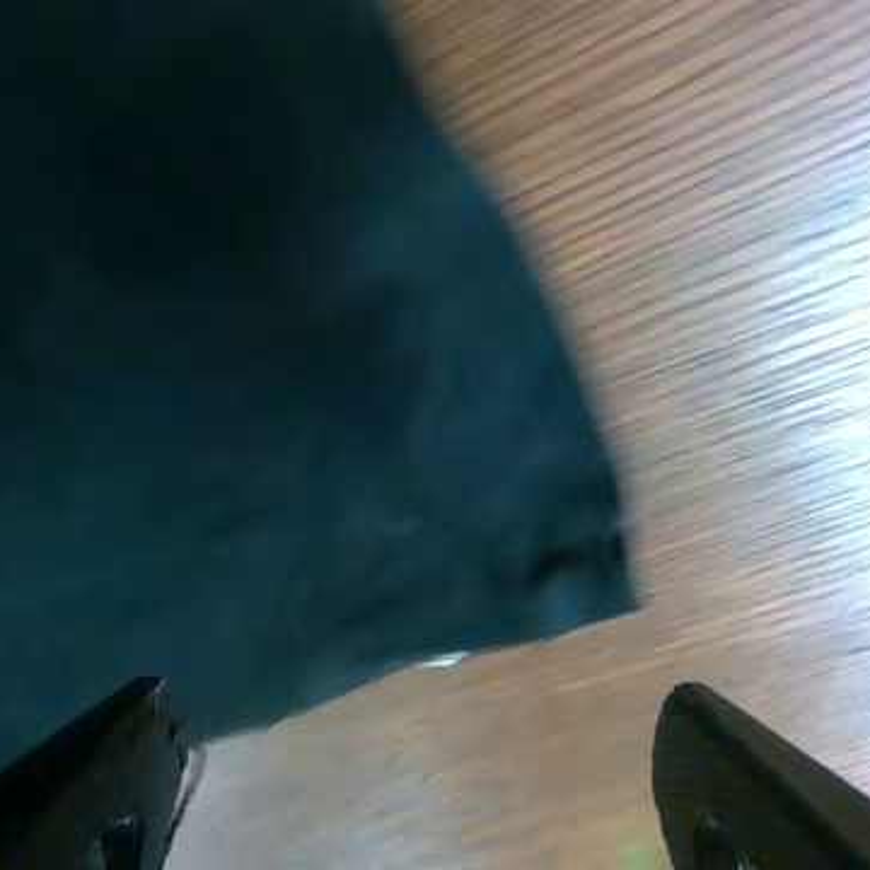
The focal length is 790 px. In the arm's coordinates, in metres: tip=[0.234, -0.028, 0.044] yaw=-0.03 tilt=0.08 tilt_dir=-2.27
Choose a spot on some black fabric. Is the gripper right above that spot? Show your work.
Black fabric: pixel (119, 414)
Spot straight below the gripper: (432, 478)
Gap right in the picture: about -0.056 m
Gap up in the picture: about 0.011 m
Picture right, in the arm's axes = (cos(yaw), sin(yaw)) = (cos(-0.03), sin(-0.03)) = (1.000, -0.030)
Picture up, in the arm's axes = (-sin(yaw), cos(yaw)) = (0.030, 1.000)
Move = gap right * picture right + gap up * picture up = -0.056 * (1.000, -0.030) + 0.011 * (0.030, 1.000) = (-0.056, 0.013) m
Target = tip + move = (0.234, -0.028) + (-0.056, 0.013) = (0.178, -0.015) m
Length of the move = sqrt((-0.056)^2 + 0.013^2) = 0.057 m
Lined up (within 0.02 m)? 0.057 >= 0.02, so no
